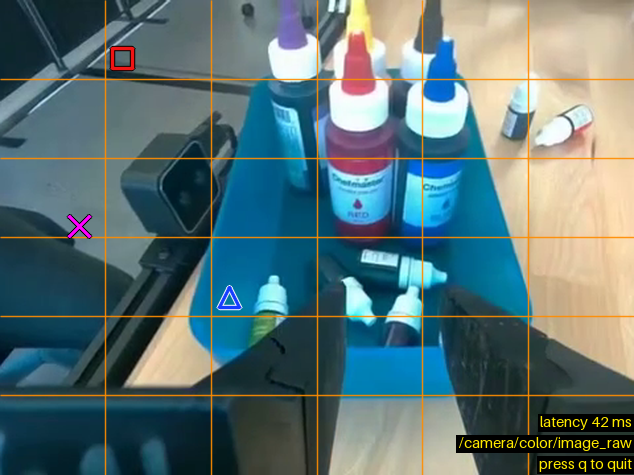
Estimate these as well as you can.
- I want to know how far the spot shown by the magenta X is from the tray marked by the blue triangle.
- 1520 mm
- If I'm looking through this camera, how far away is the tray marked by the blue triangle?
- 191 mm
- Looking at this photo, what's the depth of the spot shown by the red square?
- 2259 mm
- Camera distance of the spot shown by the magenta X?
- 1504 mm
